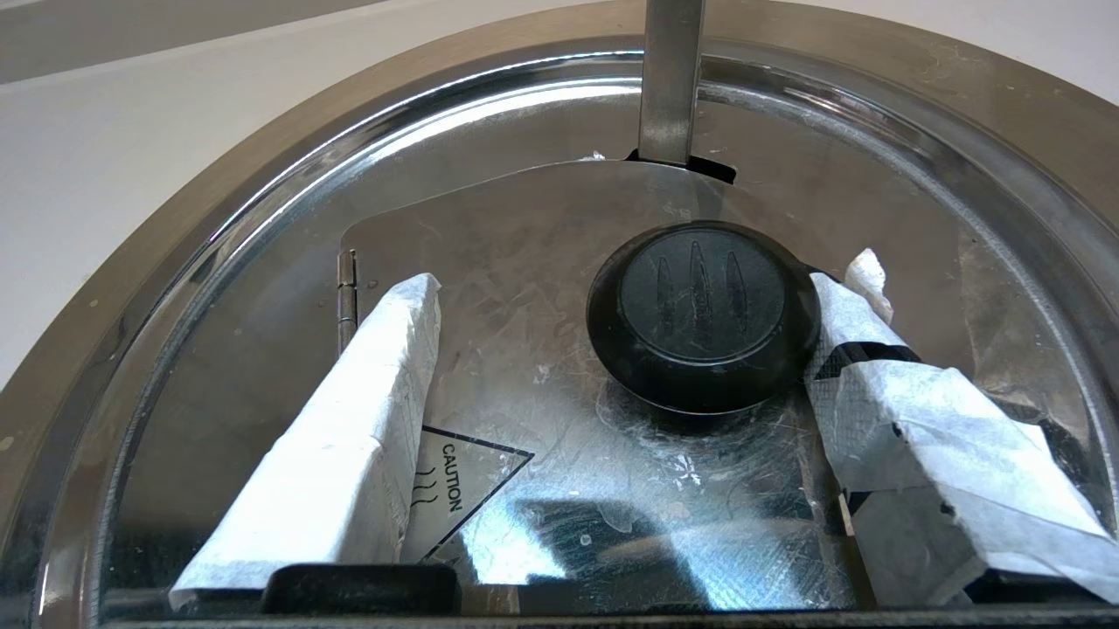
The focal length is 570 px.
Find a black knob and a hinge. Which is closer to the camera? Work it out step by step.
Black knob: pixel (701, 302), depth ≈ 10.3 cm
Hinge: pixel (347, 259), depth ≈ 15.2 cm
Comparison: 10.3 < 15.2
Closer to the camera: black knob
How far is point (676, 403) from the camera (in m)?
0.100
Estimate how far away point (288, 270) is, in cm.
15.5
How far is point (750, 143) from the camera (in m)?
0.158
